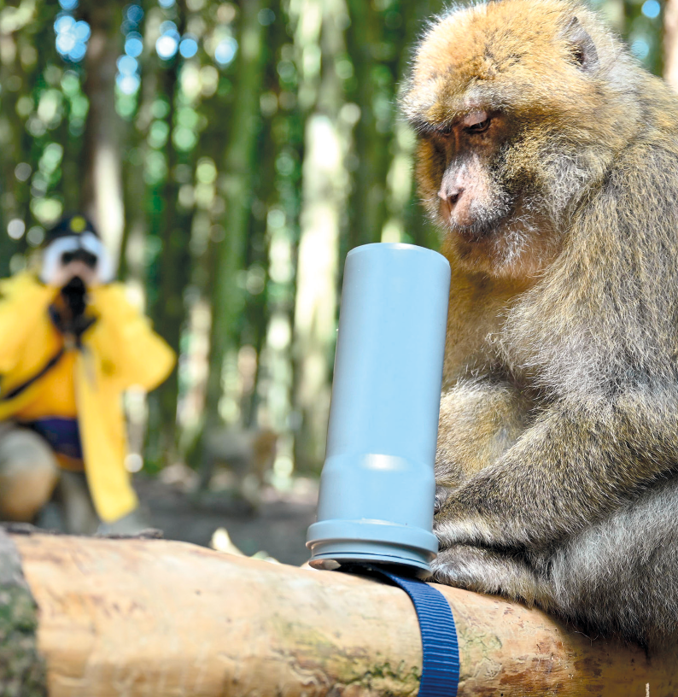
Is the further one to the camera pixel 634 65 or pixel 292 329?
pixel 292 329

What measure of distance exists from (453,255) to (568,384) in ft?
1.96

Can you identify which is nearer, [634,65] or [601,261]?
[601,261]

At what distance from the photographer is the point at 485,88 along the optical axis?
95.7 inches

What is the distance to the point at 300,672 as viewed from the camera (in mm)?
1542

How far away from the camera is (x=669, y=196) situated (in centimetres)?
229

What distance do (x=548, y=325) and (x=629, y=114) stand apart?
2.02 ft

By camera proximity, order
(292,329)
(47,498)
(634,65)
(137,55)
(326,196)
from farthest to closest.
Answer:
(292,329)
(137,55)
(326,196)
(47,498)
(634,65)

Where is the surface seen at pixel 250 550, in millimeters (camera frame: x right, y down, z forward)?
(-591, 1350, 6190)

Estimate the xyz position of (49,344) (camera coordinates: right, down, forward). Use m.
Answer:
(-1.68, -0.02, 5.40)

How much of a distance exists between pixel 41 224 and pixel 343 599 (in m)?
16.4

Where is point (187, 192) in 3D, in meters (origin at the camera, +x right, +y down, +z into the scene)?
(-2.86, -2.94, 17.69)

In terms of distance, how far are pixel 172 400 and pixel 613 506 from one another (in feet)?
47.7

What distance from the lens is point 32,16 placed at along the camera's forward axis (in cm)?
1109

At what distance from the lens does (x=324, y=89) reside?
33.6 feet

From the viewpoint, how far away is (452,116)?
2.50 metres

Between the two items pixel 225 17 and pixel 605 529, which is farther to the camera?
pixel 225 17

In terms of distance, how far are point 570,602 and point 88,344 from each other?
13.0 ft

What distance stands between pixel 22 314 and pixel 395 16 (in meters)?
12.4

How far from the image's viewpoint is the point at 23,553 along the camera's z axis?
1389 millimetres

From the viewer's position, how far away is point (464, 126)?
2500 millimetres

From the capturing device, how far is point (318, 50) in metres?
12.3

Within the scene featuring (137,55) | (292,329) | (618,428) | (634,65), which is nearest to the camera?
(618,428)
